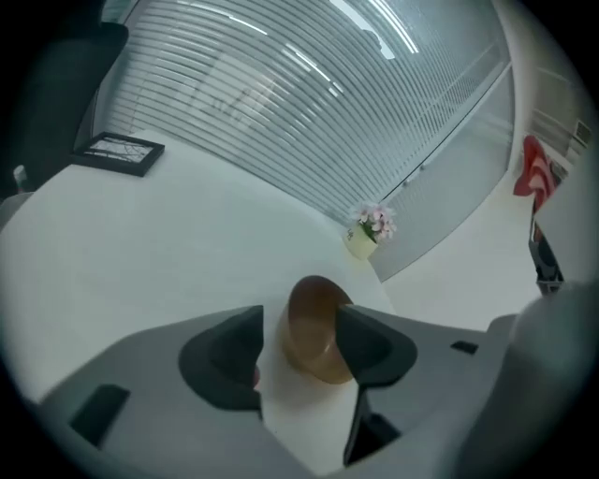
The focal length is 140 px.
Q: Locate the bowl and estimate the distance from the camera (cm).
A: (314, 327), 18 cm
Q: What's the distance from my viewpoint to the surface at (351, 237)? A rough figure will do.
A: approx. 45 cm
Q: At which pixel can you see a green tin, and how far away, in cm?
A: The camera can't see the green tin from here.
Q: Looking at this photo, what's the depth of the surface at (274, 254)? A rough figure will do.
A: approx. 23 cm
